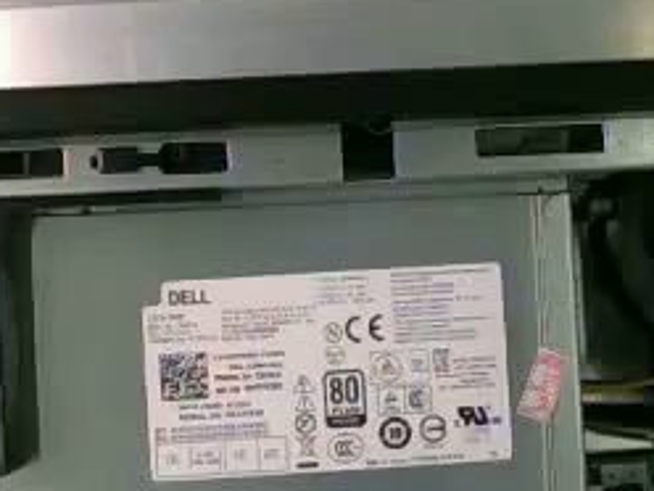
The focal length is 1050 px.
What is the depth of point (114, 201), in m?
0.220
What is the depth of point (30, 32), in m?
0.381
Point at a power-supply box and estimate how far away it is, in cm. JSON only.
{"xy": [294, 370], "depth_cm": 22.2}
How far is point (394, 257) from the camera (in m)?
0.223
